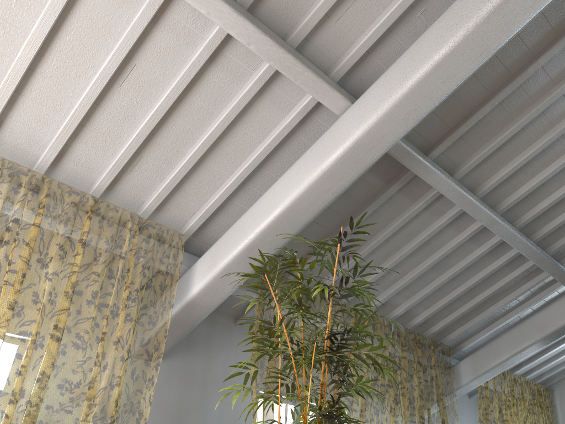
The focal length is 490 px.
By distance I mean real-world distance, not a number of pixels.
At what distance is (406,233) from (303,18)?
2606mm

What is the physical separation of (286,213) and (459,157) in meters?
1.83

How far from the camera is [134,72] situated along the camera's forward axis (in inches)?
128

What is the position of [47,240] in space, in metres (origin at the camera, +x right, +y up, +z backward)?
(-4.83, -0.60, -10.06)

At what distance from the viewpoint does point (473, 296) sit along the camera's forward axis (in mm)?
6156

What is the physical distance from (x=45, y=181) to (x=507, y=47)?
30.8 ft

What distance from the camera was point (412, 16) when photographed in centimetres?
340

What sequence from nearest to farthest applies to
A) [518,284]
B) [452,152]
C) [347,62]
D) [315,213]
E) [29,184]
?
[347,62] → [315,213] → [452,152] → [518,284] → [29,184]

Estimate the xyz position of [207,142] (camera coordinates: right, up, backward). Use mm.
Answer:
(-565, 519, -3671)

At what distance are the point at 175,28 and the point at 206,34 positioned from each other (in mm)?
199

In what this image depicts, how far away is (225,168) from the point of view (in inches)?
156

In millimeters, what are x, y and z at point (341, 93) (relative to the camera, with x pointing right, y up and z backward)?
(410, 825, -3411)

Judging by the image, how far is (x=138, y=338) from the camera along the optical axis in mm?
8914

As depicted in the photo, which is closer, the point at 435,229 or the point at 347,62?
the point at 347,62

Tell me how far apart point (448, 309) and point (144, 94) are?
4.69 meters

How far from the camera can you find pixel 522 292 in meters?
6.23

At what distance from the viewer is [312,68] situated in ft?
10.8

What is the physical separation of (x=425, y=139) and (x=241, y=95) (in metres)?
1.69

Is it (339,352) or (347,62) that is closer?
(339,352)

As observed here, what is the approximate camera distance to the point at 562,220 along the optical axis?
210 inches

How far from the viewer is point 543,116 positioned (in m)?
4.31

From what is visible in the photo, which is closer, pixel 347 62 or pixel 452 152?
pixel 347 62

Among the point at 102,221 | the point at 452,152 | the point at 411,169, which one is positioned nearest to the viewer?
the point at 411,169
